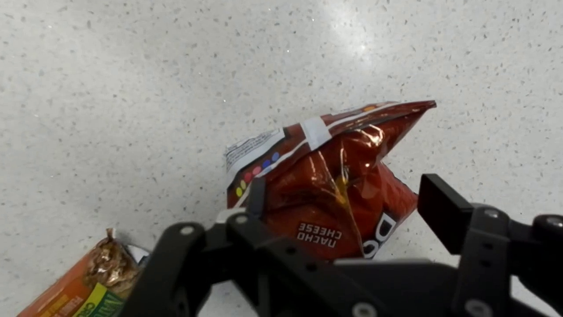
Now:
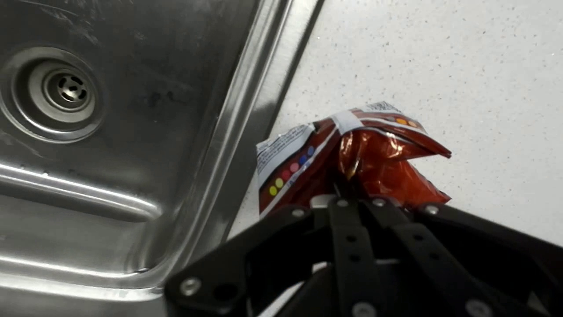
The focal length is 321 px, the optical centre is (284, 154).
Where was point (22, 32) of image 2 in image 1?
out of view
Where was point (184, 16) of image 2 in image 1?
out of view
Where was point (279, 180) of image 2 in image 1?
moved
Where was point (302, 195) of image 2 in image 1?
moved
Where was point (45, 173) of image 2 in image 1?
out of view
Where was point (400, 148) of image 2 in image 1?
moved
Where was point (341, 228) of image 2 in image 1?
on the gripper
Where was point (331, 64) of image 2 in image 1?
out of view
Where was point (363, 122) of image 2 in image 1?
moved
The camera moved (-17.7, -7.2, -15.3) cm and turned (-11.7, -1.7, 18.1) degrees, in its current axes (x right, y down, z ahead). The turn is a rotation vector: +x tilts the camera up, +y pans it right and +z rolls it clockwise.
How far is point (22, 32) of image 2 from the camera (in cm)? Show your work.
Same point in image 1: out of view, so can't triangulate
Estimated depth ≈ 35.5 cm
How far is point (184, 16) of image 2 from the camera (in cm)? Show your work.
Same point in image 1: out of view, so can't triangulate
Estimated depth ≈ 37.6 cm
